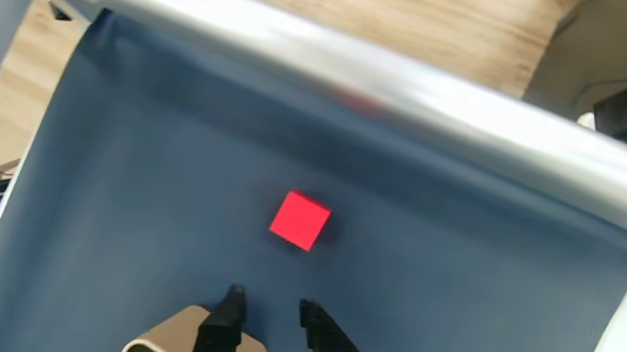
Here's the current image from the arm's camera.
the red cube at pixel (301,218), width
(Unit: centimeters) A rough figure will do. 3 centimeters
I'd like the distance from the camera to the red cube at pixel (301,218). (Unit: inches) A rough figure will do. 9 inches
